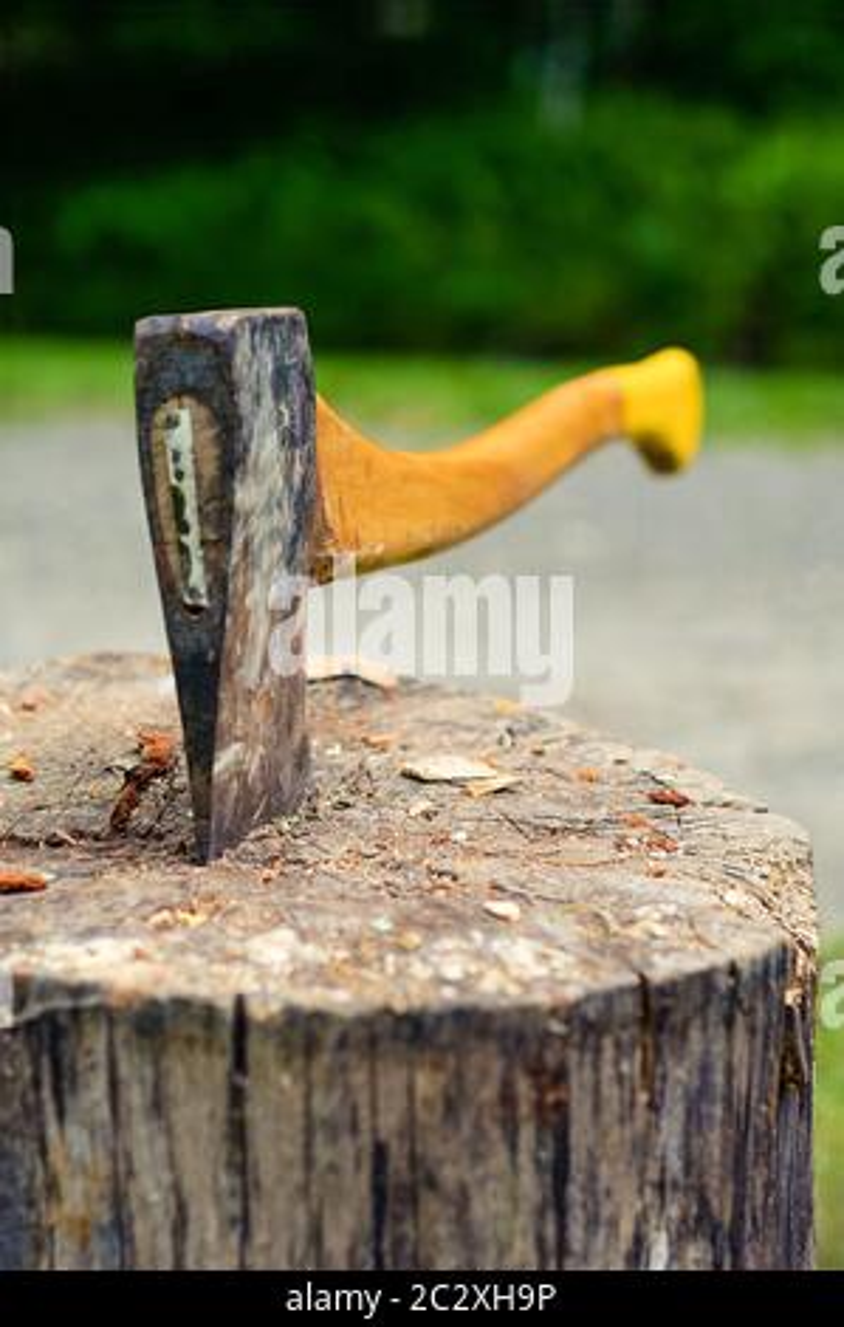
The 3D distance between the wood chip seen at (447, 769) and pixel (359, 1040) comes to 23.1 cm.
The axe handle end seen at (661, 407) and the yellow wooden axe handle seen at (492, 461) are 18.9 cm apart.
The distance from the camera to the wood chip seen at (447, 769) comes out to 122.6 cm.
